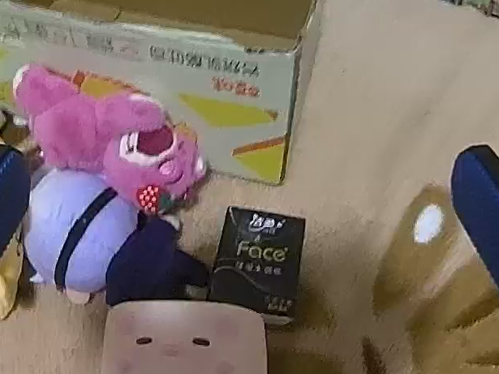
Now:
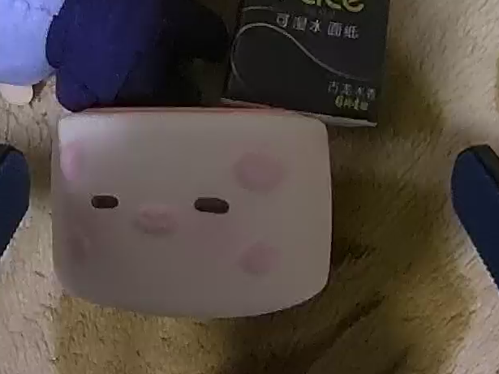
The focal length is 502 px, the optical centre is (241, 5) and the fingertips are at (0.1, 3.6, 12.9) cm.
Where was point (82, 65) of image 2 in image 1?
[126, 283]
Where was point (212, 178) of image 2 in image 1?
[201, 330]
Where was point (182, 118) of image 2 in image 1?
[184, 304]
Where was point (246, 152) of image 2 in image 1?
[220, 317]
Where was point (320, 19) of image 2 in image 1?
[260, 265]
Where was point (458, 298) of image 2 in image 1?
out of view
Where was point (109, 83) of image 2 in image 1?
[142, 292]
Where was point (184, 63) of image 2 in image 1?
[184, 286]
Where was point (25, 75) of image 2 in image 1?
[90, 285]
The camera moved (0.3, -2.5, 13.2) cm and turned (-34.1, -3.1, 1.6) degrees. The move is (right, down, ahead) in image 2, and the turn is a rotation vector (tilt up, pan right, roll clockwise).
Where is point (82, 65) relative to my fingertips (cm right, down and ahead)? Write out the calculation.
Match in image 1: (126, 283)
Lens distortion: too large to triangulate
Depth ≈ 13.8 cm
Right of the camera = (x − centre x) × depth / focal length = (82 − 241) × 13.8 / 502 = -4.4 cm
Down from the camera = (y − centre y) × depth / focal length = (65 − 5) × 13.8 / 502 = 1.6 cm
Offset = (right, down, depth) − fingertips = (-4.4, 1.6, 13.8) − (0.1, 3.6, 12.9) = (-4.5, -2.0, 0.9) cm
Between the fingers? maybe
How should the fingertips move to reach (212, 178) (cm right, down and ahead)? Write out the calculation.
Match in image 1: (201, 330)
Lens distortion: too large to triangulate
Depth ≈ 11.0 cm
Right of the camera ≈ -0.6 cm
Down from the camera ≈ 4.0 cm
Offset = (right, down, depth) − fingertips = (-0.6, 4.0, 11.0) − (0.1, 3.6, 12.9) = (-0.7, 0.4, -1.9) cm
Between the fingers? yes
